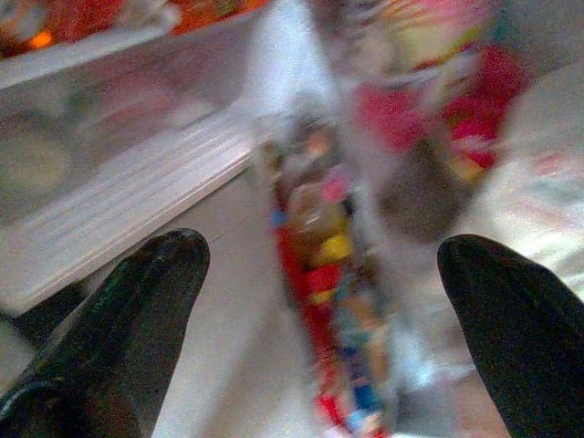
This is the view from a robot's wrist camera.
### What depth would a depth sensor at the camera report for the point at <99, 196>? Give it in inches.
about 26.9 inches

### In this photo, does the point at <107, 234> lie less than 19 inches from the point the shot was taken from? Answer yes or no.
no

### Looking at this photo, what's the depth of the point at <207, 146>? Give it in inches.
about 31.9 inches

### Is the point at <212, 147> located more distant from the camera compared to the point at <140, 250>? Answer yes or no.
yes

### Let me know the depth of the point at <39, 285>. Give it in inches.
about 23.2 inches

